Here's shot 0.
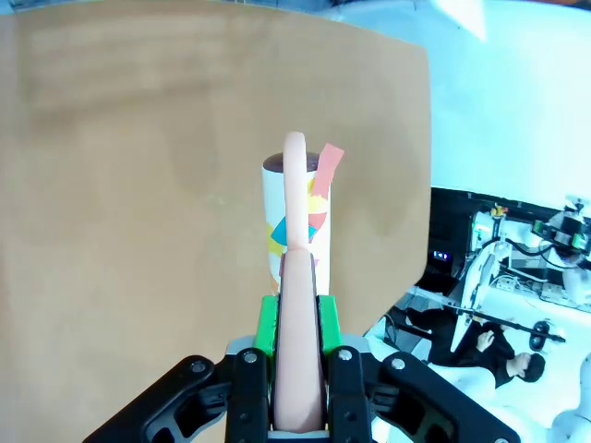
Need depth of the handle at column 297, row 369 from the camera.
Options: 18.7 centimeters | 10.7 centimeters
10.7 centimeters

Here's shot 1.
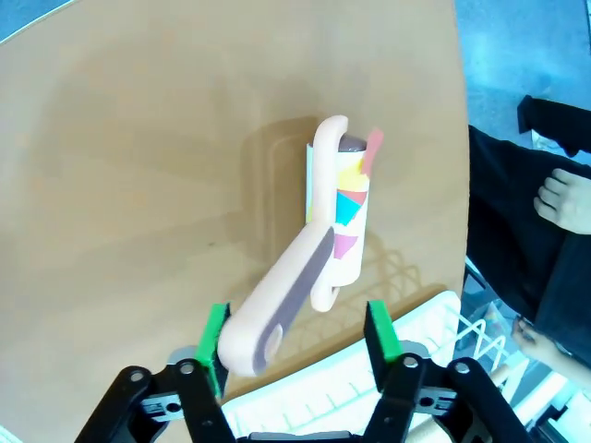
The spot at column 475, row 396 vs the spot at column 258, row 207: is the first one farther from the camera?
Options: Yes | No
No

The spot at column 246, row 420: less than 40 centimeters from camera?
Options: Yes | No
Yes

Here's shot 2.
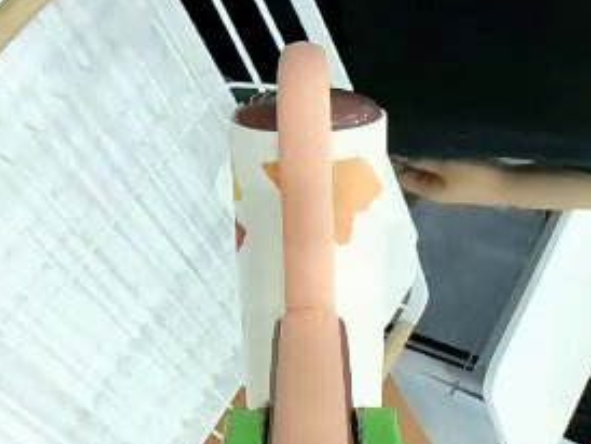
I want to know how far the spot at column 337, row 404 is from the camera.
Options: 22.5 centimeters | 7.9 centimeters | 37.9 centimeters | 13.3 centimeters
13.3 centimeters

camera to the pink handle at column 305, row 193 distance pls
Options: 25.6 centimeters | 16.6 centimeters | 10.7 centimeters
16.6 centimeters

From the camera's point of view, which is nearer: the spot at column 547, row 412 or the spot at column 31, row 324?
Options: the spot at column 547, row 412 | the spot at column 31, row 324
the spot at column 31, row 324

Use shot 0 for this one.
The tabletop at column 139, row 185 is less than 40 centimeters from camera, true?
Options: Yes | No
Yes

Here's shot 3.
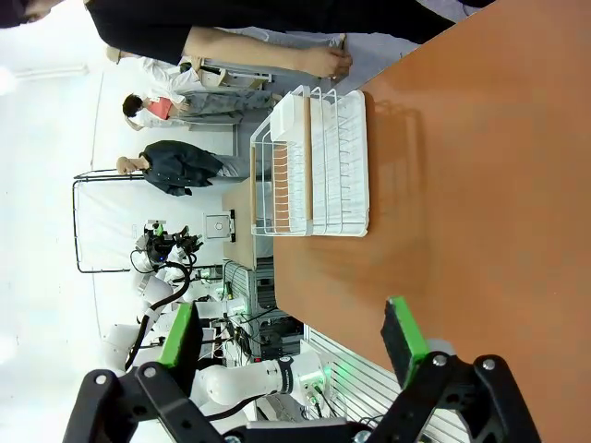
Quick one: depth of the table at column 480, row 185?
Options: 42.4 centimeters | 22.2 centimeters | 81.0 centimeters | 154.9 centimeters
42.4 centimeters

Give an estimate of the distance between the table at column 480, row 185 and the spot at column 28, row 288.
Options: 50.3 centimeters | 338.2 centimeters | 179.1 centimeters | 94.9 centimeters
338.2 centimeters

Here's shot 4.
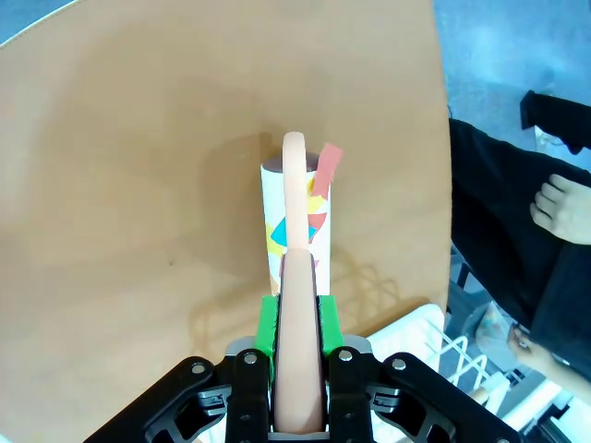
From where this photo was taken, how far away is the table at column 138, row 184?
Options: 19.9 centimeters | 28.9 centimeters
19.9 centimeters

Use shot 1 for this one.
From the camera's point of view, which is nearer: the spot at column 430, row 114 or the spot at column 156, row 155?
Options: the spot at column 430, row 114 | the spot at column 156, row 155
the spot at column 156, row 155

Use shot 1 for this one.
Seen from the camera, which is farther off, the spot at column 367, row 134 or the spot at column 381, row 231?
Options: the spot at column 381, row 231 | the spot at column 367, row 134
the spot at column 381, row 231

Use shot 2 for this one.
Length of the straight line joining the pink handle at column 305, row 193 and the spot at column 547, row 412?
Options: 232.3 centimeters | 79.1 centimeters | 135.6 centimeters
135.6 centimeters

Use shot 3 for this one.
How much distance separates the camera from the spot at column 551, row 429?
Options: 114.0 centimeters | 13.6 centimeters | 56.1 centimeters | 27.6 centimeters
27.6 centimeters

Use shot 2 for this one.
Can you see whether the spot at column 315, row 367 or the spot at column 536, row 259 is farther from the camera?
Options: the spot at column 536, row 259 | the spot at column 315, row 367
the spot at column 536, row 259

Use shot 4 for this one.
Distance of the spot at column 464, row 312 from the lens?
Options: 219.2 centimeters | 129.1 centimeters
129.1 centimeters

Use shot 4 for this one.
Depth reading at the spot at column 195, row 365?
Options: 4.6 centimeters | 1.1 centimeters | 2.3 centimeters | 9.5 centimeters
9.5 centimeters

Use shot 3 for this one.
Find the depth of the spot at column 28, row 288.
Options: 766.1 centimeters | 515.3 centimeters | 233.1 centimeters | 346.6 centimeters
233.1 centimeters

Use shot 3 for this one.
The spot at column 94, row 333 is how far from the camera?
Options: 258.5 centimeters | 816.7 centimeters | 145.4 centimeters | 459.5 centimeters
258.5 centimeters

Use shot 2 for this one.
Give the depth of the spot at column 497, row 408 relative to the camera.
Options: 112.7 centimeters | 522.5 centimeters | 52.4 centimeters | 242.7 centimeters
112.7 centimeters

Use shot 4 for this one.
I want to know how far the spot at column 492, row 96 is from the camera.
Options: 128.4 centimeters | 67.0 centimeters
128.4 centimeters

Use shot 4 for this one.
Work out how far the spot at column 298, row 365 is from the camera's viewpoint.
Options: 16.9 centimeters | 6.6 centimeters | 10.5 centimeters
10.5 centimeters

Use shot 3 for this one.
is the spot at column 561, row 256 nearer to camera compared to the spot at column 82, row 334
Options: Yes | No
Yes

